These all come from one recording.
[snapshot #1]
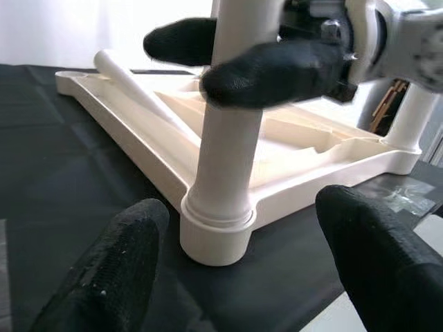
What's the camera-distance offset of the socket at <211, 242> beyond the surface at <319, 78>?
Relative to the surface at <319, 78>, the socket at <211, 242> is further back by 6.0 cm.

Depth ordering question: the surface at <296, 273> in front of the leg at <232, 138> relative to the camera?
no

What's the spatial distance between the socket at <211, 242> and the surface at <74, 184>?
The vector from the socket at <211, 242> to the surface at <74, 184> has a length of 15.5 cm.

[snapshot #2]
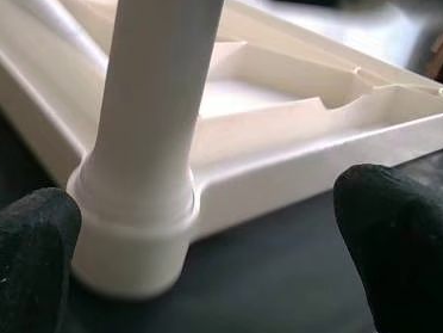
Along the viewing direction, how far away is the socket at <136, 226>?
From the lens, the socket at <136, 226> is about 18.5 cm away.

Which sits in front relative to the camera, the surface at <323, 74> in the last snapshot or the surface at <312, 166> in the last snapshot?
The nearer to the camera, of the surface at <323, 74> in the last snapshot and the surface at <312, 166> in the last snapshot, is the surface at <312, 166> in the last snapshot.

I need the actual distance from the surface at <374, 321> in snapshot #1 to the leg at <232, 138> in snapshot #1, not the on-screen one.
The distance from the surface at <374, 321> in snapshot #1 to the leg at <232, 138> in snapshot #1 is 11.1 cm.

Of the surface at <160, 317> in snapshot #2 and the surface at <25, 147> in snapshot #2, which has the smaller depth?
Of the surface at <160, 317> in snapshot #2 and the surface at <25, 147> in snapshot #2, the one in front from the camera's view is the surface at <160, 317> in snapshot #2.

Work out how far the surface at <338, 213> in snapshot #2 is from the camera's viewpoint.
The surface at <338, 213> in snapshot #2 lies at roughly 10.7 cm from the camera.

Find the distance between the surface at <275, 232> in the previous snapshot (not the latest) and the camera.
The camera depth at the surface at <275, 232> in the previous snapshot (not the latest) is 24.9 cm.

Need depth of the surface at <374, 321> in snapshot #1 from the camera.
From the lens, the surface at <374, 321> in snapshot #1 is about 6.8 cm away.

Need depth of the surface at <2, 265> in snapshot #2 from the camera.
The depth of the surface at <2, 265> in snapshot #2 is 6.8 cm.

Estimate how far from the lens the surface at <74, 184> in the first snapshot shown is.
The distance between the camera and the surface at <74, 184> in the first snapshot shown comes out to 26.3 cm.

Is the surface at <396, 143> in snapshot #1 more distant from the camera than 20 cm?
yes

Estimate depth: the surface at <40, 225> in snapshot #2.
The surface at <40, 225> in snapshot #2 lies at roughly 8.0 cm from the camera.

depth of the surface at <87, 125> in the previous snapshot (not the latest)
Seen from the camera, the surface at <87, 125> in the previous snapshot (not the latest) lies at a depth of 38.8 cm.

